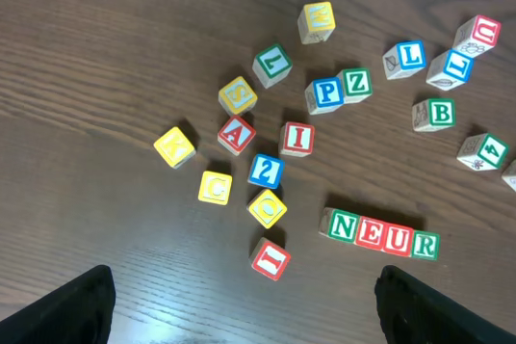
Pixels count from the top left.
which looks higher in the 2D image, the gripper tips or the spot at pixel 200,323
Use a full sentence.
The gripper tips are higher in the 2D image.
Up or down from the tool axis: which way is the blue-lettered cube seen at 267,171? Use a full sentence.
For pointing at the blue-lettered cube seen at 267,171, the required vertical shift in the gripper's frame is down.
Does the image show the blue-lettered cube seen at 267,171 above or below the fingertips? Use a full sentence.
In the image, the blue-lettered cube seen at 267,171 is above the fingertips.
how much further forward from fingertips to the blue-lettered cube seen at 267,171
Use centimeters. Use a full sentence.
Only counting the approach direction, the blue-lettered cube seen at 267,171 is forward of the fingertip plane by 21.6 cm.
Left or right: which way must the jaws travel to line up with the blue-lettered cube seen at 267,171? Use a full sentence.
Horizontally, the blue-lettered cube seen at 267,171 is offset from the gripper to the right.
